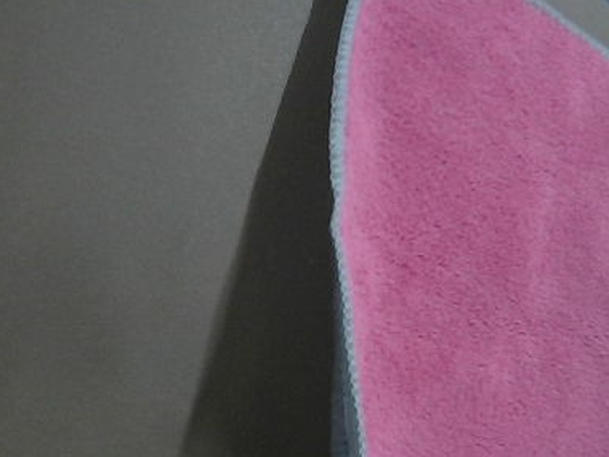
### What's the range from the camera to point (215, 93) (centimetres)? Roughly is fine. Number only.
22

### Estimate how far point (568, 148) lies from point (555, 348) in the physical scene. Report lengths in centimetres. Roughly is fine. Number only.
8

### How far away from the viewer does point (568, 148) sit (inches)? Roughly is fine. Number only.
11

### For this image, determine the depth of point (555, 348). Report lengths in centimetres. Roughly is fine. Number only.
26

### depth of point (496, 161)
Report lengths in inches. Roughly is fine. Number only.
10

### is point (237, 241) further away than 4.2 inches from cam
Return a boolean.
True

